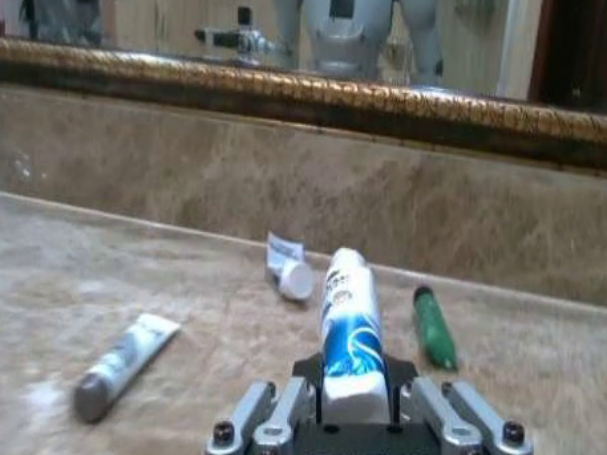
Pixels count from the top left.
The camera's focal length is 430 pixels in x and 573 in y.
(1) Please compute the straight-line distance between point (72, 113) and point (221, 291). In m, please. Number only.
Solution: 0.343
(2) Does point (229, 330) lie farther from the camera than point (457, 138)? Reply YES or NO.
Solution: NO
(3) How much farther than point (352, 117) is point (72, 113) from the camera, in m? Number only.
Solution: 0.097
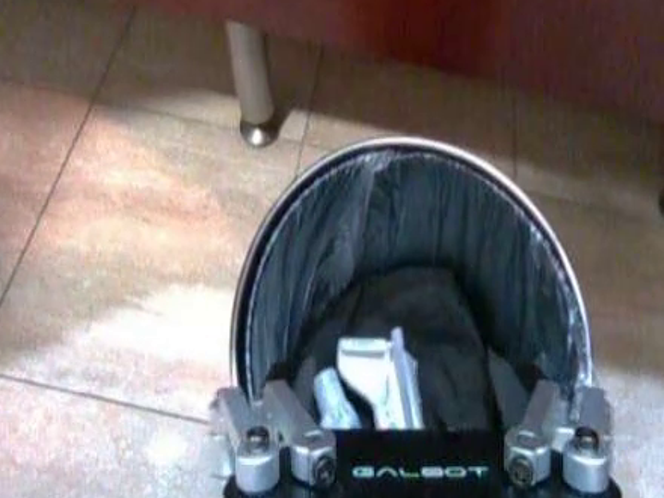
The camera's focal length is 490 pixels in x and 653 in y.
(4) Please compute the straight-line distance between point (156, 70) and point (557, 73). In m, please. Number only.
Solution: 0.551
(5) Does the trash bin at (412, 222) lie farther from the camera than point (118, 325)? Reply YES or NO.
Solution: NO
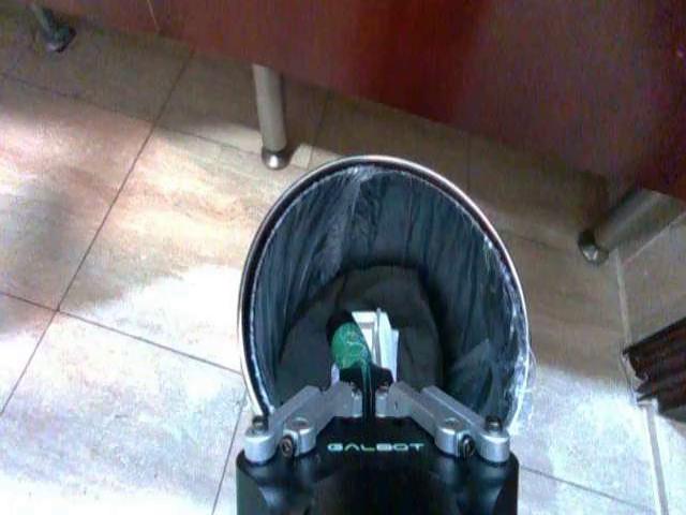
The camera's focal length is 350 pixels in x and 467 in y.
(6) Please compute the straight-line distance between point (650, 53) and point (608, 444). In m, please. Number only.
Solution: 0.404
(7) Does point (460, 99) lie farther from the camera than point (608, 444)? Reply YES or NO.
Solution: NO
